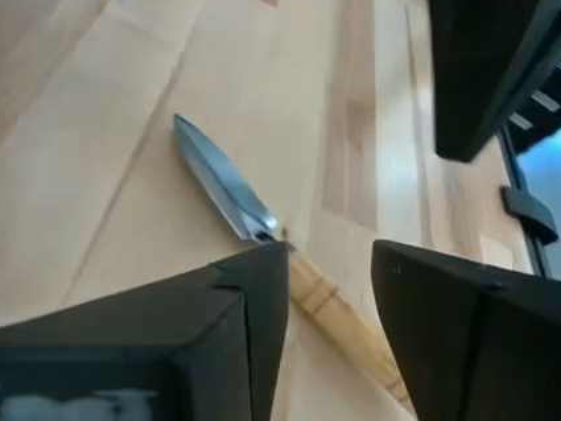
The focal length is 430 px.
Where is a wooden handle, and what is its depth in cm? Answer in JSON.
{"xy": [359, 337], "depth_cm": 17.5}
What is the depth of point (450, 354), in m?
0.064
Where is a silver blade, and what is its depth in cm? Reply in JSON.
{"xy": [251, 218], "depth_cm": 19.0}
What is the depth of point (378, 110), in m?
0.305
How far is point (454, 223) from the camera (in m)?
0.282
